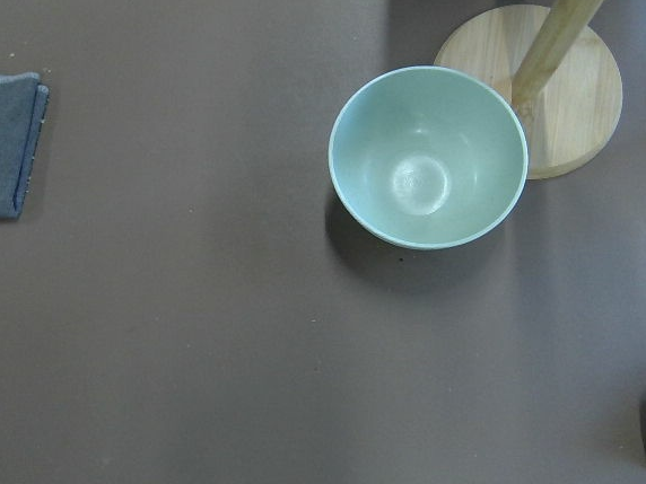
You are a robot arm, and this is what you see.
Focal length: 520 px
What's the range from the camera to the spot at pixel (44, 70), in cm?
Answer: 45 cm
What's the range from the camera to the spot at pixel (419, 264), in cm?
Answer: 39 cm
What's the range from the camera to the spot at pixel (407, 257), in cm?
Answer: 40 cm
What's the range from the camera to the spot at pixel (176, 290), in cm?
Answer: 40 cm
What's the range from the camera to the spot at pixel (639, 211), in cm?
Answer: 40 cm
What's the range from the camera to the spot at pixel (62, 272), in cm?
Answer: 41 cm
